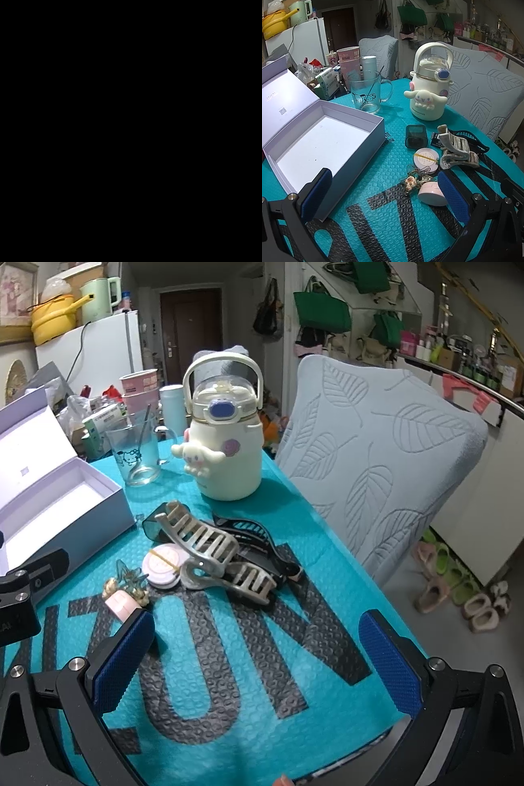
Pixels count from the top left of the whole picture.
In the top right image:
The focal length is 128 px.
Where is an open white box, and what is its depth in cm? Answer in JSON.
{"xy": [316, 140], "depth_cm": 29.4}
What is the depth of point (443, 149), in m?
0.23
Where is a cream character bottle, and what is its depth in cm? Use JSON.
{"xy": [430, 92], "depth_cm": 25.1}
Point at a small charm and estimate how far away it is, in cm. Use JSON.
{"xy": [413, 180], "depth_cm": 18.2}
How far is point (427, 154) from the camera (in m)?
0.24
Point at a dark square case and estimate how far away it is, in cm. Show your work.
Position in the image: (415, 135)
Endpoints: (405, 137), (427, 137)
Apparent span = 427 − 405 = 22 px
Actual span ≈ 4.3 cm
Depth = focal length × actual span ÷ apparent span = 128 × 4.3 ÷ 22 = 25.0 cm
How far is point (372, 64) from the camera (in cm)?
43.1
